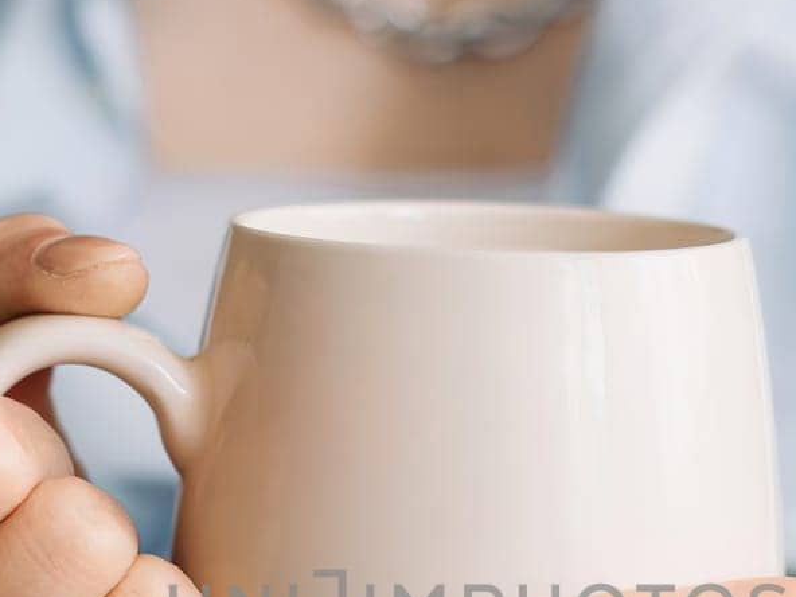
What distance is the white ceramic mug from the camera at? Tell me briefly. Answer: Around 379 millimeters.
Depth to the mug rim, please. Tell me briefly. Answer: 437 millimeters, roughly.
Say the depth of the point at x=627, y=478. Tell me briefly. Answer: Around 382 millimeters.
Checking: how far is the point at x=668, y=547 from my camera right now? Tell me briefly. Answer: Roughly 388 millimeters.
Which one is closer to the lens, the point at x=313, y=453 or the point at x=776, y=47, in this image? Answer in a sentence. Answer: The point at x=313, y=453 is closer to the camera.
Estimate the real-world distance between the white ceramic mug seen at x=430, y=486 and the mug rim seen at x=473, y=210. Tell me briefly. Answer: approx 75 millimeters
